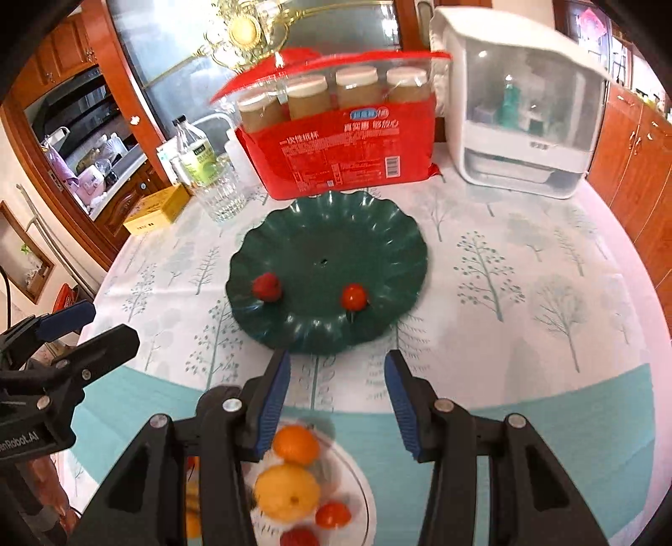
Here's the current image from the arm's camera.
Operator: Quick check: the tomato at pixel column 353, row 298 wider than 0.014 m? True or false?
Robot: True.
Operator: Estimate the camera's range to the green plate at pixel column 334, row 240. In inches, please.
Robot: 12.9 in.
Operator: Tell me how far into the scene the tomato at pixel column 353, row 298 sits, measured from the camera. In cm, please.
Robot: 25.2 cm.
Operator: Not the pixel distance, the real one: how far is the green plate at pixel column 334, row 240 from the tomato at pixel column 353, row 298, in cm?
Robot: 10.6 cm.
